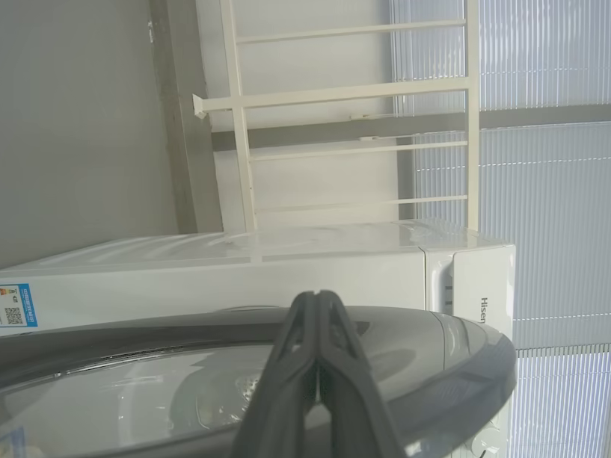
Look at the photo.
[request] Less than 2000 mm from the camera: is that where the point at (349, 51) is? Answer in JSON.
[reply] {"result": true}
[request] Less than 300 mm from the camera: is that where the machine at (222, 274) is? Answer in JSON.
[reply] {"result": false}
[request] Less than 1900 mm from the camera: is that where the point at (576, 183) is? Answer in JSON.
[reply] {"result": true}
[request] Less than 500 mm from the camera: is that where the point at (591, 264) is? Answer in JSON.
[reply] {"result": false}
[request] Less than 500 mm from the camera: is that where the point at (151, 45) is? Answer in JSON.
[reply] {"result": false}
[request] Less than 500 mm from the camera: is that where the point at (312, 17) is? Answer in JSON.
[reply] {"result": false}
